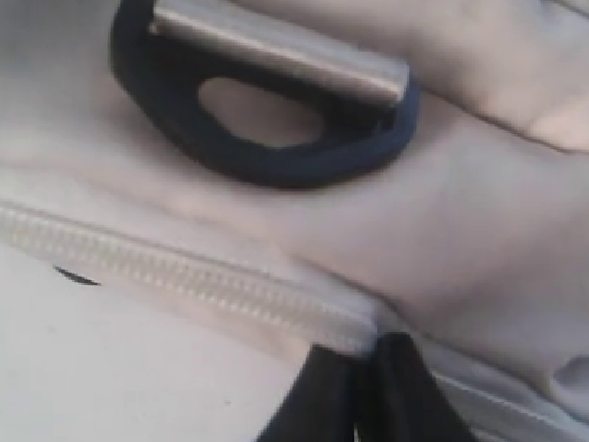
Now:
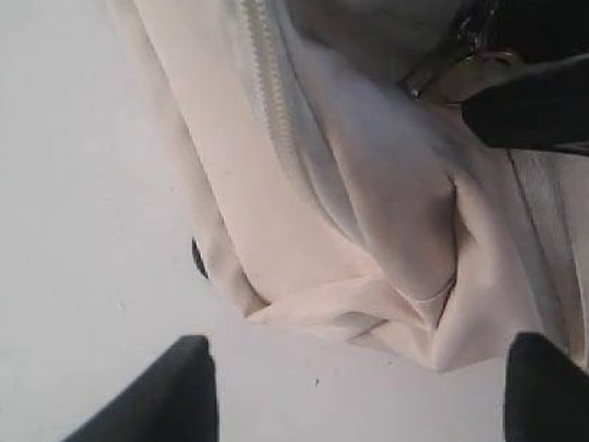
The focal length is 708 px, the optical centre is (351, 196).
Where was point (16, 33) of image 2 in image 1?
out of view
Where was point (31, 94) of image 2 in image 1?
out of view
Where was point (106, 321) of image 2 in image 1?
out of view
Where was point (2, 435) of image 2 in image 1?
out of view
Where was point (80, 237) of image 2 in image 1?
out of view
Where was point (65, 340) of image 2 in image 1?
out of view
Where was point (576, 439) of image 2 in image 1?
on the gripper
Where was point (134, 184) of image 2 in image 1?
out of view
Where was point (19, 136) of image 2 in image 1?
out of view
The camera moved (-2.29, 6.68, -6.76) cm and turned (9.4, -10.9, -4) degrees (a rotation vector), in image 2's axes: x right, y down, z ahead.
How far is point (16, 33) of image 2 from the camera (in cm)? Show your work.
Same point in image 1: out of view, so can't triangulate
Estimated depth ≈ 30.7 cm
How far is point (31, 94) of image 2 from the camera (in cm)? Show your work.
Same point in image 1: out of view, so can't triangulate
Estimated depth ≈ 30.3 cm
